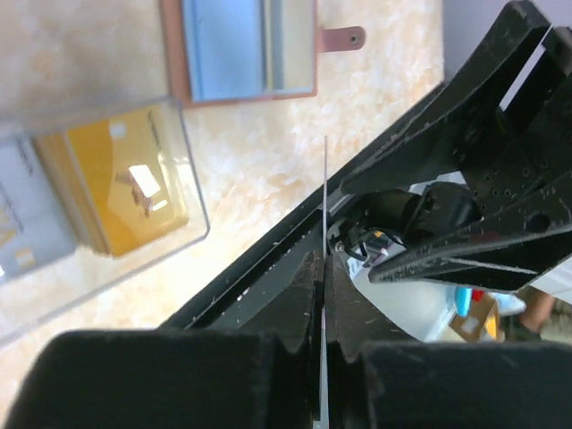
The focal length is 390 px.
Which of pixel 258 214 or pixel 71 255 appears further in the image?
pixel 258 214

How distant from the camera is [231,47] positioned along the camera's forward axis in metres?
0.31

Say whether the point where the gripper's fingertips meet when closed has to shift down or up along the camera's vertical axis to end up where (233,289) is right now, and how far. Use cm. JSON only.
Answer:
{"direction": "down", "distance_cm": 5.6}

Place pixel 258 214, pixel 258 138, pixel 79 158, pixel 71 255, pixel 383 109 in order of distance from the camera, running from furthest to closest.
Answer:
pixel 383 109
pixel 258 214
pixel 258 138
pixel 71 255
pixel 79 158

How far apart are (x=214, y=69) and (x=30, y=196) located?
15.3 cm

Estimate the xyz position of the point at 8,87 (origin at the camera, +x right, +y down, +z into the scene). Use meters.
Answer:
(-0.152, -0.070, 0.225)

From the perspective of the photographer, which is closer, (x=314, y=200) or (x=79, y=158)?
(x=79, y=158)

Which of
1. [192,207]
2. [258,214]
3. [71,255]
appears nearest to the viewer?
[71,255]

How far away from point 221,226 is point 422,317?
23.66 inches

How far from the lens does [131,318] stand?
31.6cm

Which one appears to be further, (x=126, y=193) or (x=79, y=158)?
(x=126, y=193)

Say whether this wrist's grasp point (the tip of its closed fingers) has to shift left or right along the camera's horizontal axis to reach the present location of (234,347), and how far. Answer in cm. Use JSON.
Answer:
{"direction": "left", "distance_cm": 1.9}

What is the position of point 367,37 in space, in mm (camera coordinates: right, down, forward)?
(95, -206, 439)

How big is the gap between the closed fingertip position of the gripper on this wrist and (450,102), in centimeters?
10.4

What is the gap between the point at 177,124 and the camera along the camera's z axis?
0.991ft

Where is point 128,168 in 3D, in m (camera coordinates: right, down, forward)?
(-0.094, -0.028, 0.240)

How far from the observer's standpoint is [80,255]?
0.907 ft

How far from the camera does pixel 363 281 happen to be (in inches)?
22.47

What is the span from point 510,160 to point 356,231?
318 mm

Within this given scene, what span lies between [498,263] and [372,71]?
0.35 m

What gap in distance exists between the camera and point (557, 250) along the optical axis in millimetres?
160

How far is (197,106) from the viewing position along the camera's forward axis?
0.31m

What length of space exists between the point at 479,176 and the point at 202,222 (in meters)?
0.23

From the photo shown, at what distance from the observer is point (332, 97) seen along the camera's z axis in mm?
421

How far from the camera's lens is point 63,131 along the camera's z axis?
0.21 meters

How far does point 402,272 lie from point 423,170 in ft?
0.22

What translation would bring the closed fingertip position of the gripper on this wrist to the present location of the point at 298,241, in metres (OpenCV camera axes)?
(0.001, 0.011, 0.291)
